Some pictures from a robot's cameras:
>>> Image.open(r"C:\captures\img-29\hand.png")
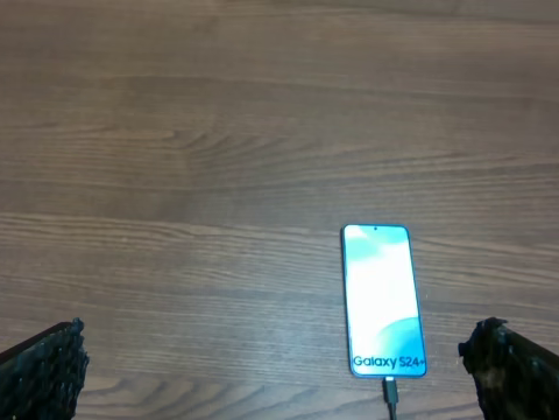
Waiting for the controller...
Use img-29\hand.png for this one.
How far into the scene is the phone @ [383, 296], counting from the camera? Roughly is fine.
16 inches.
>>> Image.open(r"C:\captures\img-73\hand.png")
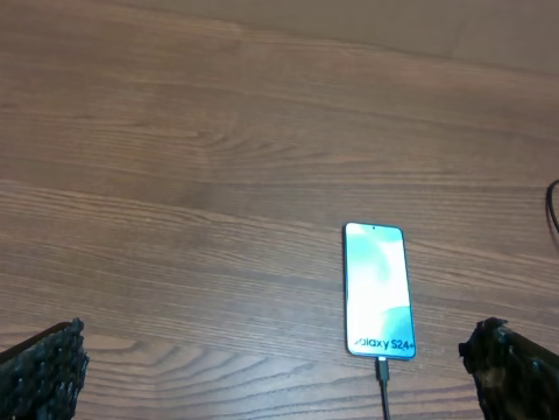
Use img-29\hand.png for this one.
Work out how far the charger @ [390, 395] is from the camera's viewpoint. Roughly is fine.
Its depth is about 14 inches.
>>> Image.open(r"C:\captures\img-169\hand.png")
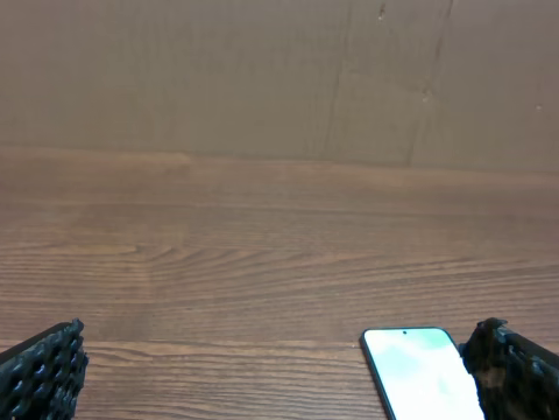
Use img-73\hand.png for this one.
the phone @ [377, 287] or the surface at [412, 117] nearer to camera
The phone @ [377, 287], by the look of it.
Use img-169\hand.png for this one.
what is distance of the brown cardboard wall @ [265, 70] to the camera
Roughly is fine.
I'd say 22 inches.
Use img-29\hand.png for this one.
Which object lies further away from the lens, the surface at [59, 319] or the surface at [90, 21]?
The more distant is the surface at [90, 21].
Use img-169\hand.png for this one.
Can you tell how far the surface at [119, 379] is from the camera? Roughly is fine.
It's roughly 10 inches from the lens.
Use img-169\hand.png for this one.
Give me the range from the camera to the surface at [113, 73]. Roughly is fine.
21 inches or so.
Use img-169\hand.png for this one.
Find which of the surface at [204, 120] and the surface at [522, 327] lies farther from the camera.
The surface at [204, 120], I'd say.
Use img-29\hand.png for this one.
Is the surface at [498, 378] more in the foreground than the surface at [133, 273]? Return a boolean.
True
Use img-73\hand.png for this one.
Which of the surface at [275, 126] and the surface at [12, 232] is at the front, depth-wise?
That's the surface at [12, 232].
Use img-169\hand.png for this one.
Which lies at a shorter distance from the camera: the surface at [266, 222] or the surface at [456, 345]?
The surface at [456, 345], I think.
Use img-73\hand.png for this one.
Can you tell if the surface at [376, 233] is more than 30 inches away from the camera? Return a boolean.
False
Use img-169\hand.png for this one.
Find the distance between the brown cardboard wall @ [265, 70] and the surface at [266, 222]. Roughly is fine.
Best guess: 10 inches.
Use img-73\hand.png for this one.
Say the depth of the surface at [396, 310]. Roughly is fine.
I'd say 17 inches.
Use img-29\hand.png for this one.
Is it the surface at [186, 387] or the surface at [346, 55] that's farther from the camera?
I think the surface at [346, 55].
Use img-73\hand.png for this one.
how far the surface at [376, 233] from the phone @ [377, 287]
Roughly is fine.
Somewhere around 3 inches.
